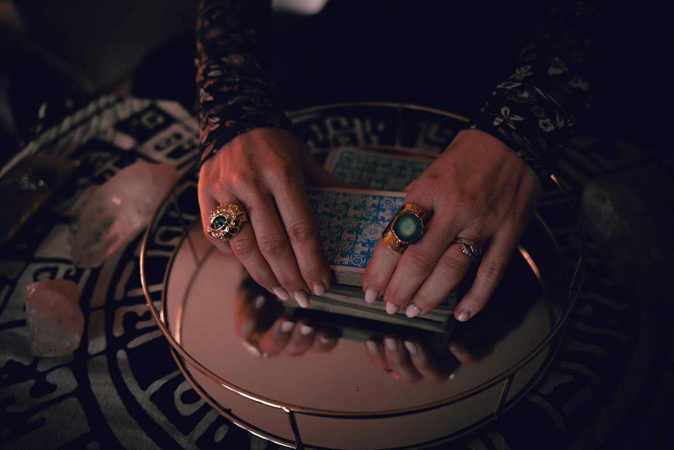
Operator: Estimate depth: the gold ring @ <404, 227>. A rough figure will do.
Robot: 28 cm.
